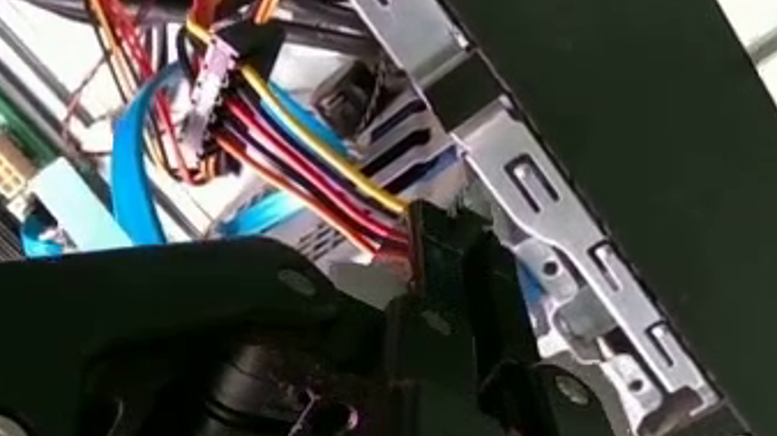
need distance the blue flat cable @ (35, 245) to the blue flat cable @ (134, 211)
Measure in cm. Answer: 16.2
